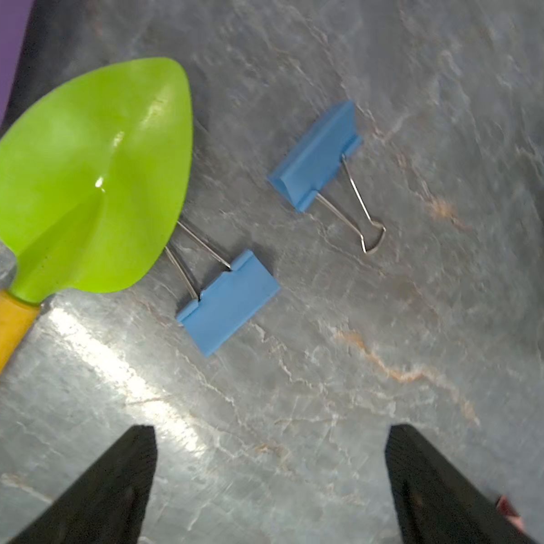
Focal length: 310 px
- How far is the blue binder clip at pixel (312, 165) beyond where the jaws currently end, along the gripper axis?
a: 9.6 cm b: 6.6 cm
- a
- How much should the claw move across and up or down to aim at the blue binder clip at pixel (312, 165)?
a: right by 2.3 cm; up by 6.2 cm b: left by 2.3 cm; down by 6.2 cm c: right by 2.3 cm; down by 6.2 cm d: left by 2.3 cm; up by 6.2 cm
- a
